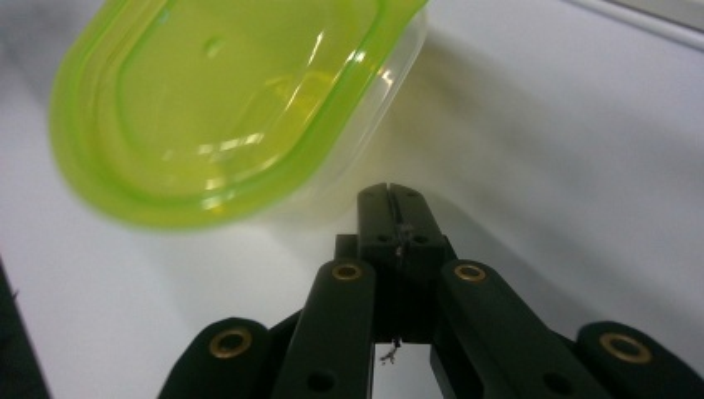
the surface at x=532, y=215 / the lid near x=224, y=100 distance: 5.5 in
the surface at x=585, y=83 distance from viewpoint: 4.9 in
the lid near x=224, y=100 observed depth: 6.7 in
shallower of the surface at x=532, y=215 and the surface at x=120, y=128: the surface at x=532, y=215
